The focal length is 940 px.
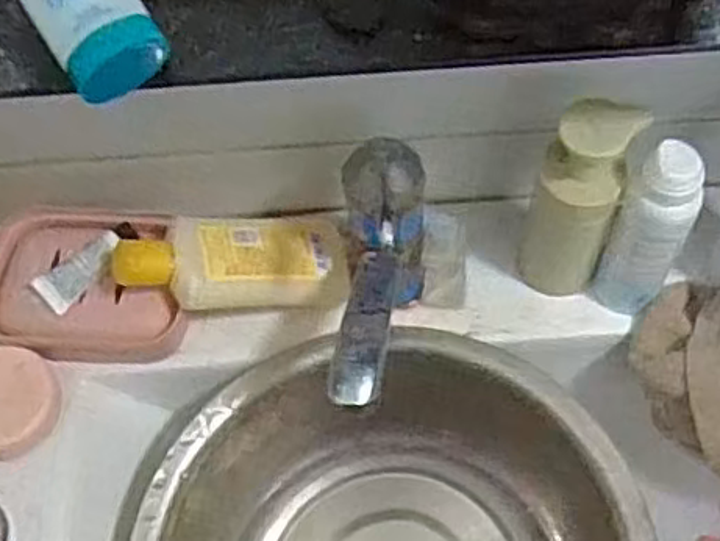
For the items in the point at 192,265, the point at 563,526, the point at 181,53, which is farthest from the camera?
the point at 563,526

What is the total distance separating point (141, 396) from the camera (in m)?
0.65

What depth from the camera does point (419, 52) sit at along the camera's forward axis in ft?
1.39

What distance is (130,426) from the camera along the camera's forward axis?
0.64m

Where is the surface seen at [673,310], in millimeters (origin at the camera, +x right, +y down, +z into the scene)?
(206, 26, 610)

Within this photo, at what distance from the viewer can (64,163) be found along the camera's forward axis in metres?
0.68

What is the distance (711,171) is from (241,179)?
352 mm

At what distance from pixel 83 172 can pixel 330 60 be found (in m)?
0.33

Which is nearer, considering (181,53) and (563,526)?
(181,53)

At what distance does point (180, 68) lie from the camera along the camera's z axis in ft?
1.41

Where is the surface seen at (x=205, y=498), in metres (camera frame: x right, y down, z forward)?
(-0.100, 0.147, 0.608)

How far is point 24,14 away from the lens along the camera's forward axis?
1.429 feet

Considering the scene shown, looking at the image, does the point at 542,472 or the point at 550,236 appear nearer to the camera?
the point at 550,236

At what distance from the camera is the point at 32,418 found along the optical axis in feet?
1.92

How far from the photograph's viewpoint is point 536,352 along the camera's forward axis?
0.62 metres

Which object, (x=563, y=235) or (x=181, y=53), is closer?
(x=181, y=53)

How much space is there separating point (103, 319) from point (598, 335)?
323mm

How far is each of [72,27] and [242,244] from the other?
0.21 metres

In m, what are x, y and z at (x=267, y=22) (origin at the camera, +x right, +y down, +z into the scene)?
(-0.043, -0.115, 0.436)

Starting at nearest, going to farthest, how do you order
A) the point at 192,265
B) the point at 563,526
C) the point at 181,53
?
1. the point at 181,53
2. the point at 192,265
3. the point at 563,526

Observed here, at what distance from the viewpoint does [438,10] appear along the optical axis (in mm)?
420

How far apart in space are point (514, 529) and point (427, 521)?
0.06 m

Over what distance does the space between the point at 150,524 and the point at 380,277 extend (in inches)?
8.14
